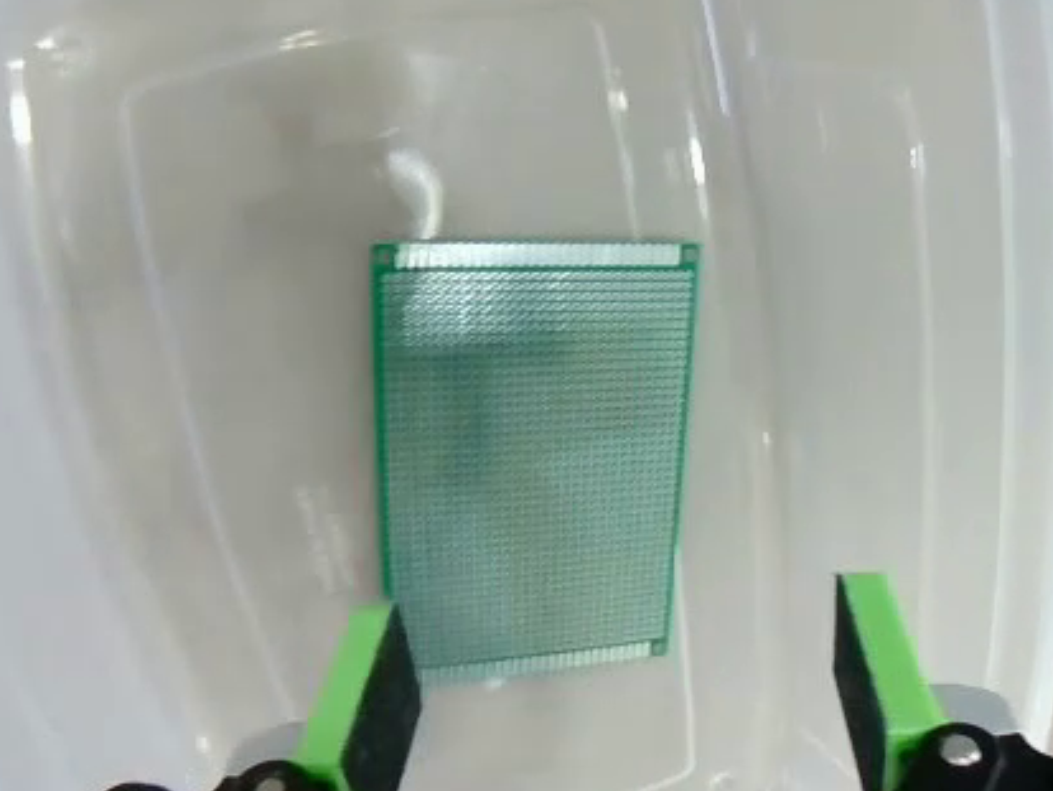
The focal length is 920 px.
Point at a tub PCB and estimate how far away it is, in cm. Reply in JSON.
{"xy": [535, 451], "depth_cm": 23.3}
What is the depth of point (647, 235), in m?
0.227
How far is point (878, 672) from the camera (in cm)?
12.4
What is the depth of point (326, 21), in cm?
19.1
